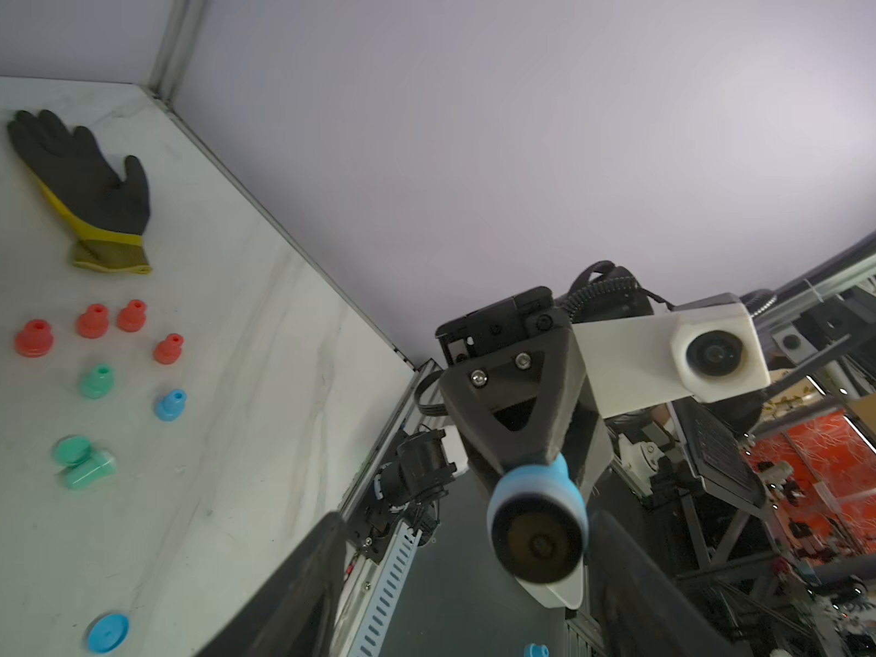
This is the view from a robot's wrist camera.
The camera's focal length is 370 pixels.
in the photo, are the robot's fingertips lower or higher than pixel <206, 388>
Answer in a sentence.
In the photo, the robot's fingertips appear lower than pixel <206, 388>.
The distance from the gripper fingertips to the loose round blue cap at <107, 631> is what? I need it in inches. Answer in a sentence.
Measured from the fingertips, the loose round blue cap at <107, 631> is 17.5 in away.
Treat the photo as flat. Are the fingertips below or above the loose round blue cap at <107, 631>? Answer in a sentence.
The fingertips appear above the loose round blue cap at <107, 631> in the photo.
